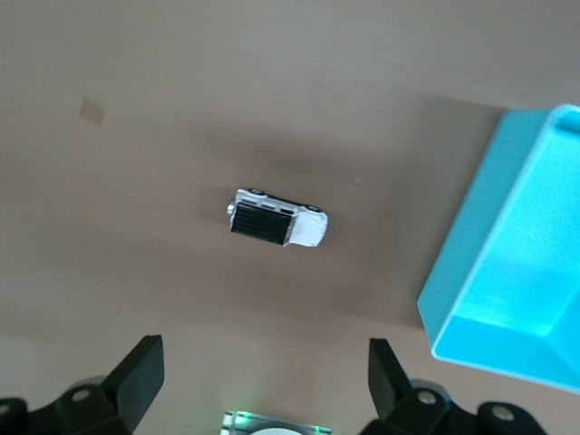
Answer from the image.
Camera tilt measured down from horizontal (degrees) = 69
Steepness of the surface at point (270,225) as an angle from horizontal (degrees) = 1
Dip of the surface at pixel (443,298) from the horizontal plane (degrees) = 85
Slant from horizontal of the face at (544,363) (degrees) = 87
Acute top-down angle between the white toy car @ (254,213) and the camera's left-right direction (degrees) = 16
